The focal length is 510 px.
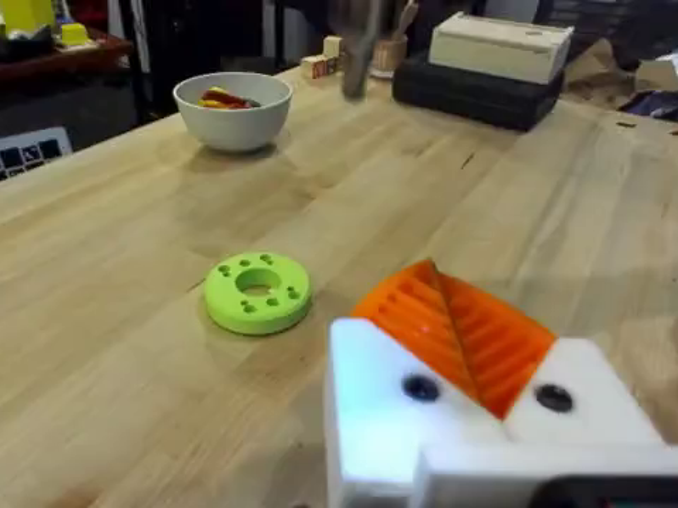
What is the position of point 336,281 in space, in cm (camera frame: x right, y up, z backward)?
(-0.2, -2.5, -46.5)

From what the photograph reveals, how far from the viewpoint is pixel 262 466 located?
0.311 m

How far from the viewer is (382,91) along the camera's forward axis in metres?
0.917

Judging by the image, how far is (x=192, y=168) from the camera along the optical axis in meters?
0.630

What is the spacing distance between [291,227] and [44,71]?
1.188m

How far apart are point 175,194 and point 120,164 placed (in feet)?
0.362

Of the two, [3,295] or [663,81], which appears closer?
[3,295]

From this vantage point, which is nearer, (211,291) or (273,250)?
(211,291)

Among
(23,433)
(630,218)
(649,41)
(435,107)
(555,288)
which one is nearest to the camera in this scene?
(23,433)

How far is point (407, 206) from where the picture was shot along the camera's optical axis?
0.584 m

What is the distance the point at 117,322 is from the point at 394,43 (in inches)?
30.35

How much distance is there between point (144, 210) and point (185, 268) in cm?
11.9

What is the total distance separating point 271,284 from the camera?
1.444 feet

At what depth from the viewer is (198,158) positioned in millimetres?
653

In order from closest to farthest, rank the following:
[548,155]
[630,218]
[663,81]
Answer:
[630,218], [548,155], [663,81]

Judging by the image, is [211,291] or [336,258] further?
[336,258]

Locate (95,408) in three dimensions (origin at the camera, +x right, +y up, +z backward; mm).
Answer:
(-164, -104, -336)

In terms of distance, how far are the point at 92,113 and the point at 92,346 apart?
10.463ft

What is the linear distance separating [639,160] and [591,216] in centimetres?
20.3

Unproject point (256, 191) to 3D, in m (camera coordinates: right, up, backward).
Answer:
(-0.096, 0.073, -0.591)

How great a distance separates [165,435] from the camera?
32.3 centimetres

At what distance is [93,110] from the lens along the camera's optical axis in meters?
3.161

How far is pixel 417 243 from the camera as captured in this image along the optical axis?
52.3 cm
